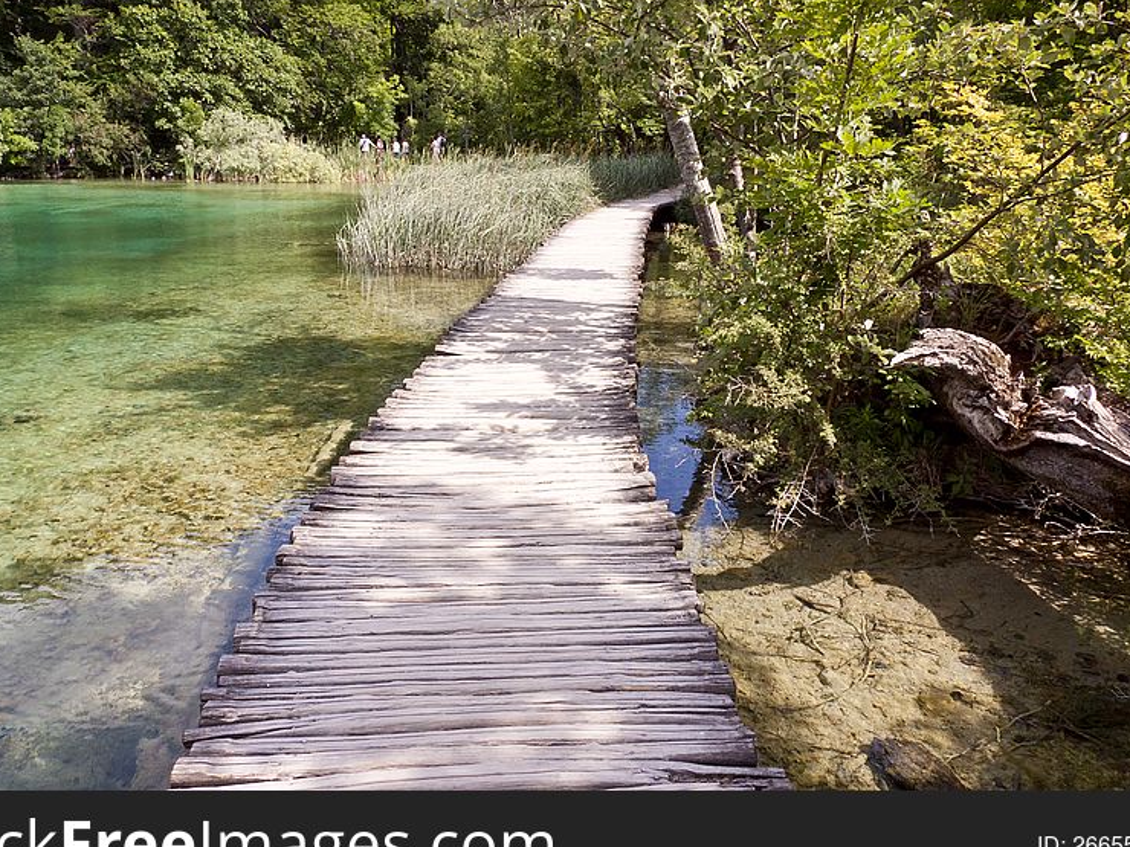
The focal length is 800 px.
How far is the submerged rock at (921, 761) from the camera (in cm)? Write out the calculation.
Edges: (865, 750), (966, 789)
True size ~ 32.1 cm
Size in pixels = sqrt((966 - 865)**2 + (789 - 750)**2) = 108 px
Depth = focal length * true size / size in pixels = 800 * 32.1 / 108 = 237.8 cm
